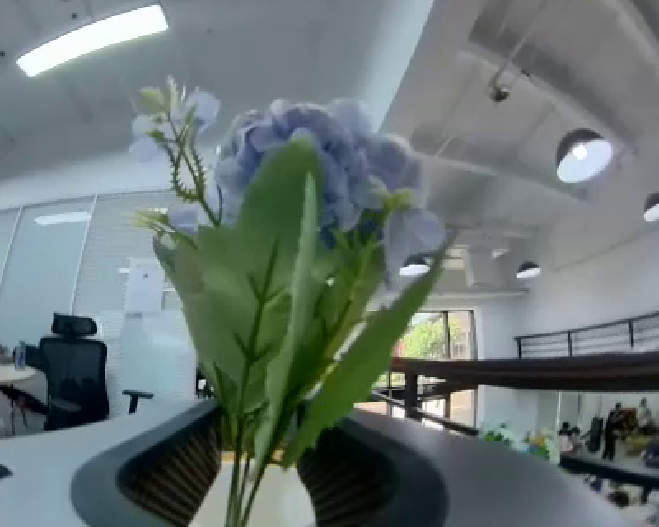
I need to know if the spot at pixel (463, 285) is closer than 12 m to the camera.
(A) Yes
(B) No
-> (A)
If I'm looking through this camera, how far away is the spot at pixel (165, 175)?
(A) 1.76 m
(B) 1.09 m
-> (A)
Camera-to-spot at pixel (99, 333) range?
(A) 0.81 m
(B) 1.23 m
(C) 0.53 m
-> (B)
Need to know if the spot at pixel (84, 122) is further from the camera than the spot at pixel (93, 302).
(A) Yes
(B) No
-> (A)
